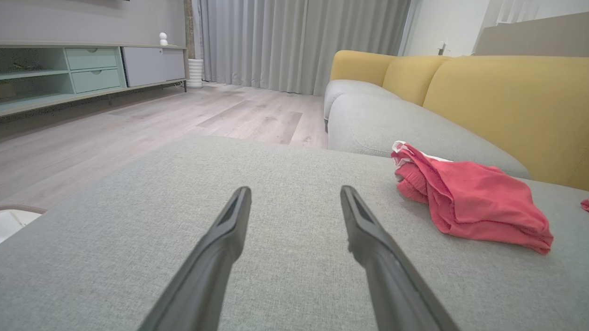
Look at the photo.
Question: camera distance: the spot at pixel <188, 11> less than the spot at pixel <84, 221>?
Answer: no

Question: camera distance: the spot at pixel <248, 22> less than the spot at pixel <137, 265>?
Answer: no

Question: camera distance: the spot at pixel <160, 250> less than the spot at pixel <72, 34>?
Answer: yes

Question: How far from the camera would you say the spot at pixel <158, 255> is?
Answer: roughly 0.211 meters

Question: Straight-line distance, the spot at pixel <160, 250> to the spot at pixel <188, 11>?
Answer: roughly 3.546 meters

